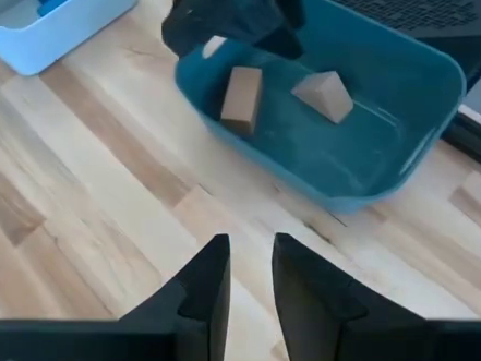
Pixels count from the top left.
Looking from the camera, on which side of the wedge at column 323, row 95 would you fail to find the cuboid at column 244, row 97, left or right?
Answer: right
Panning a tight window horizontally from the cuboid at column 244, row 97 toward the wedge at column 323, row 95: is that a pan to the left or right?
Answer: right
